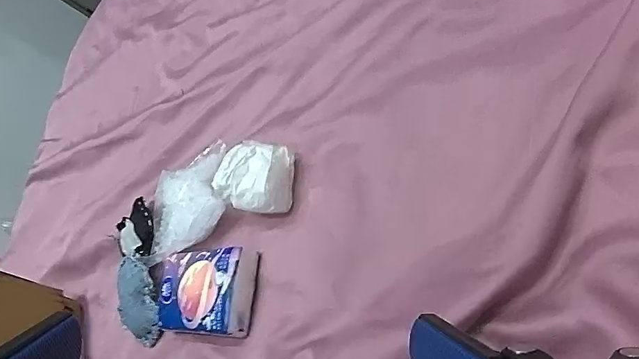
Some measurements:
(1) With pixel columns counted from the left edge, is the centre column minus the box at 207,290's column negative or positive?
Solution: Positive.
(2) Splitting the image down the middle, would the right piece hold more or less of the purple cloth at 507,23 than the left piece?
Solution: More.
